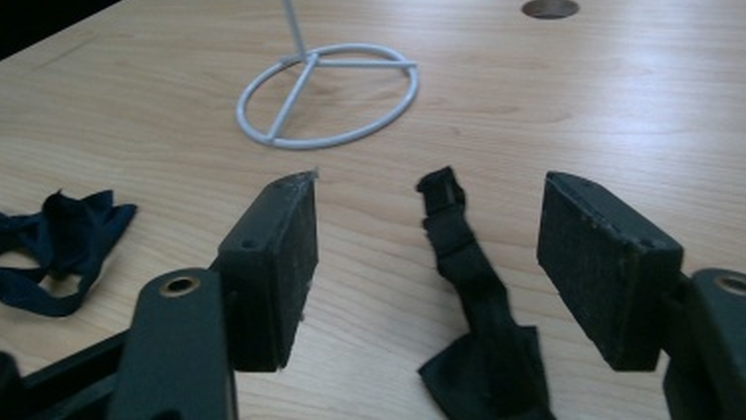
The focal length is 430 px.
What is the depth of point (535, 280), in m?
0.19
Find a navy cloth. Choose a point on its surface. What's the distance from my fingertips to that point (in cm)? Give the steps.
Where the fingertips would meet: pixel (428, 207), depth ≈ 11.2 cm
Navy cloth: pixel (68, 236), depth ≈ 22.6 cm
Ahead = object depth - fingertip depth = 22.6 - 11.2 = 11.4 cm
Right of the fingertips ≈ -18.2 cm
Down from the fingertips ≈ 2.2 cm
Distance = √(ahead² + right² + down²) = √(11.4² + (-18.2)² + 2.2²) = 21.6 cm
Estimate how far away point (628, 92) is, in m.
0.28
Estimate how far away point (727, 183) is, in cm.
21.4
